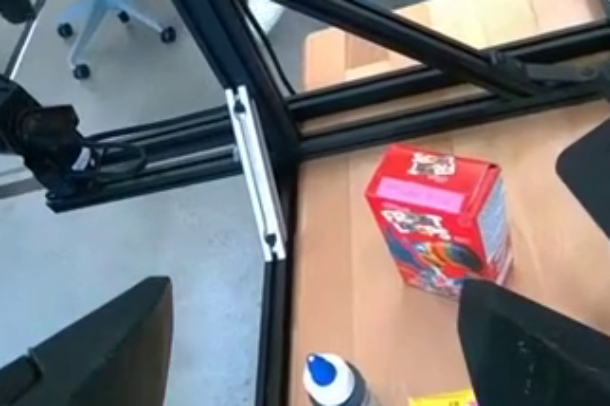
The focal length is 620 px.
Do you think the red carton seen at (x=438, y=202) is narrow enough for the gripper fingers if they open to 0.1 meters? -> yes
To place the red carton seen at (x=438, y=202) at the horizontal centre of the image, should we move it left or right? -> left
